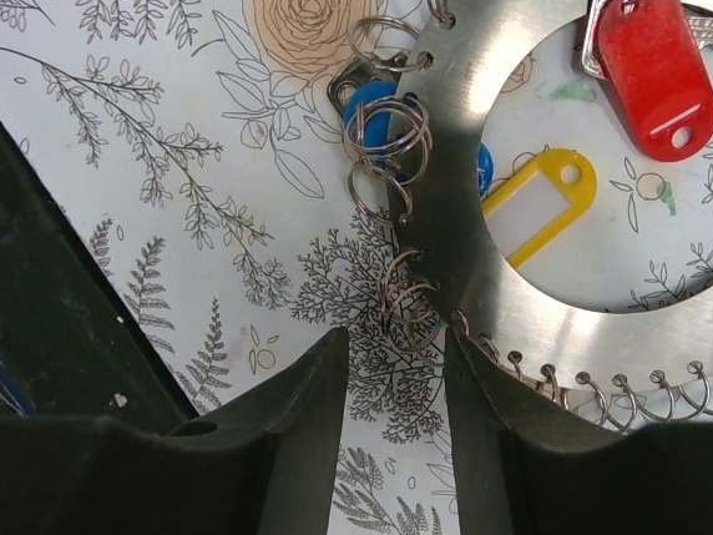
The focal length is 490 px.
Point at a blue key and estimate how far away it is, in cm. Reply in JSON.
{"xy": [375, 90], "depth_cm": 14.4}
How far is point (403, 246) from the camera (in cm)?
15.5
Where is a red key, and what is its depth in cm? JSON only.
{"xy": [646, 48], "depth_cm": 12.8}
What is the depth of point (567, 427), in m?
0.075
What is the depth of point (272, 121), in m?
0.154
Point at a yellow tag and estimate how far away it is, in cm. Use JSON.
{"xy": [569, 175], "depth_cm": 14.6}
